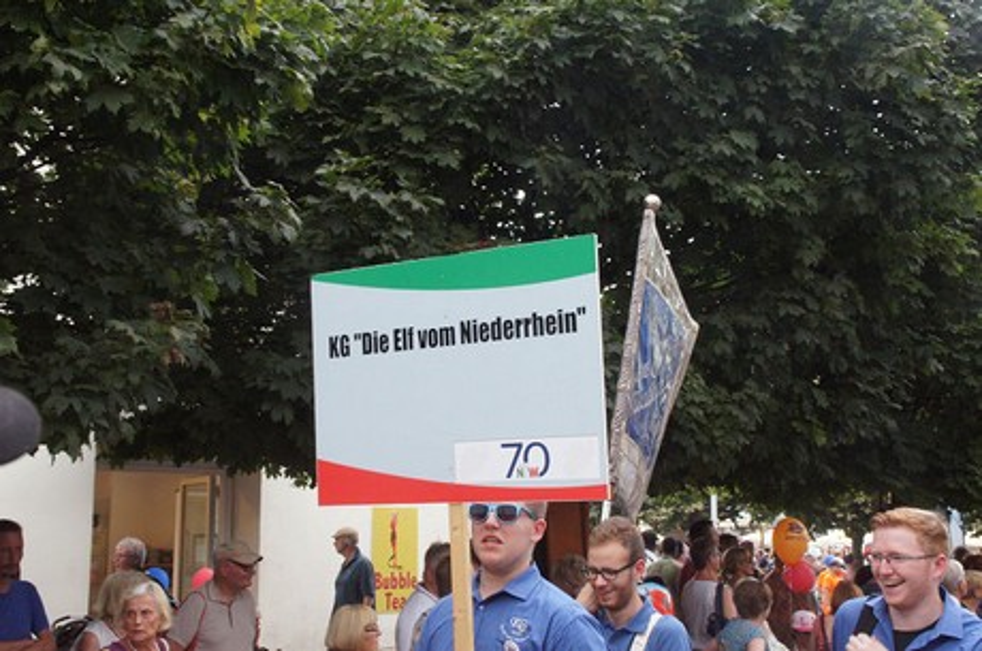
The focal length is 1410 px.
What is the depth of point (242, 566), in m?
7.18
